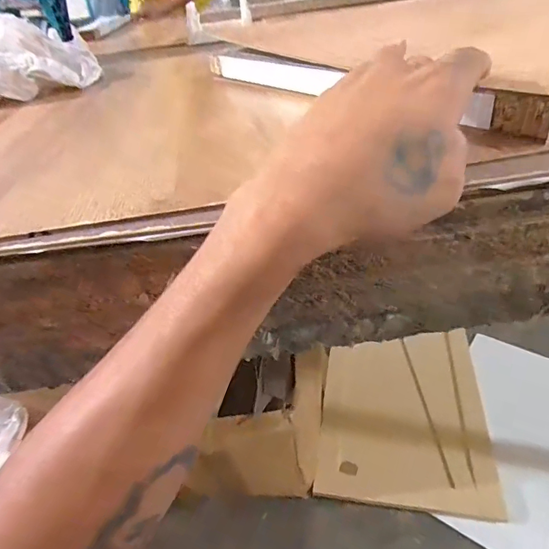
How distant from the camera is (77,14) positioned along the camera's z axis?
3.298 feet

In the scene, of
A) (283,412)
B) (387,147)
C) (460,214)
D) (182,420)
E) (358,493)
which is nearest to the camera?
(387,147)

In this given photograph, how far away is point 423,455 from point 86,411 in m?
0.930

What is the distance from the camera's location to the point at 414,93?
0.179 m

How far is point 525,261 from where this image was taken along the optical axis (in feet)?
0.769

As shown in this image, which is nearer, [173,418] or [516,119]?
[173,418]

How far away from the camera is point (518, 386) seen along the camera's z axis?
141.2cm

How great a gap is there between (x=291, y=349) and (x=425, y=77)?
17.9 centimetres

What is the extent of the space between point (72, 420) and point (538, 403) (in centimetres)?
153.2

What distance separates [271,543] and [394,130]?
35.60 inches

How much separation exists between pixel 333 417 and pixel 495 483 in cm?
36.8

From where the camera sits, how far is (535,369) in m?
1.380

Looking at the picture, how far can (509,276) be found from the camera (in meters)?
0.241

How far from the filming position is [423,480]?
907 mm

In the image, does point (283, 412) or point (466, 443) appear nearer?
point (283, 412)

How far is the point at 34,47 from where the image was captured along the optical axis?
52.4cm

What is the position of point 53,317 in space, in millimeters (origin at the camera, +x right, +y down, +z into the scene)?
(-124, 24, 240)

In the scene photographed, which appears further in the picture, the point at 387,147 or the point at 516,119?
the point at 516,119

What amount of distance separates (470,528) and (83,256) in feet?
3.013

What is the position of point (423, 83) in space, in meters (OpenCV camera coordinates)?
(0.064, -0.082, 0.180)

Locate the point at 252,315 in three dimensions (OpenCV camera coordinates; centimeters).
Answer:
(-1.0, 1.8, 18.8)

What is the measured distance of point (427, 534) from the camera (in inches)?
32.77

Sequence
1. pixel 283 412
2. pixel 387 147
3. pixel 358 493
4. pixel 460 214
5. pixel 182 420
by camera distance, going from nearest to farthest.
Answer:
1. pixel 387 147
2. pixel 182 420
3. pixel 460 214
4. pixel 283 412
5. pixel 358 493
